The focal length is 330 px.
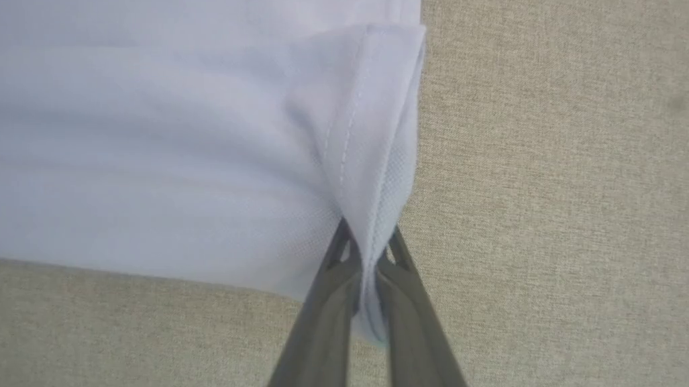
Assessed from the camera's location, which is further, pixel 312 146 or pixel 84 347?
pixel 84 347

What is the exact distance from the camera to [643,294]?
0.566 ft

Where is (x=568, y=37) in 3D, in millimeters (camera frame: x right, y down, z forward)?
(125, -87, 176)

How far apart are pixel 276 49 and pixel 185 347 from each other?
163 mm

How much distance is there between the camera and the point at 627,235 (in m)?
0.172

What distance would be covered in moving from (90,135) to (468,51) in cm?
19.8

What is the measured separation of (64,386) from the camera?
182 millimetres

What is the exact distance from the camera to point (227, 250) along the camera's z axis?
6.50 inches

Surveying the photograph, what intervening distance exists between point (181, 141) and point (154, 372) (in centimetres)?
12.6

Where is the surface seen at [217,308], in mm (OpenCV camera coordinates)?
(-68, 62, 179)

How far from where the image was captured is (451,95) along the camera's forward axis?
6.80 inches

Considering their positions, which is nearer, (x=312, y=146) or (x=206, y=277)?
(x=312, y=146)

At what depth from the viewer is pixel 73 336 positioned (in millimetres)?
181

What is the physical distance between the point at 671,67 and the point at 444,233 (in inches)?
6.57

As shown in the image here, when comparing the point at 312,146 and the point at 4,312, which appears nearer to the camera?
the point at 312,146

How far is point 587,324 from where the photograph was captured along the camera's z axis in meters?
0.172

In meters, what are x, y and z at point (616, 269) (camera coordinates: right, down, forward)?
(0.148, 0.041, 0.172)

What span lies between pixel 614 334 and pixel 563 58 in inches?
6.08

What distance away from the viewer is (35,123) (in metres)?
0.163

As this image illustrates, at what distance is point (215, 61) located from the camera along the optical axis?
161 mm

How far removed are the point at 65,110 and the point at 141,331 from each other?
0.120 m
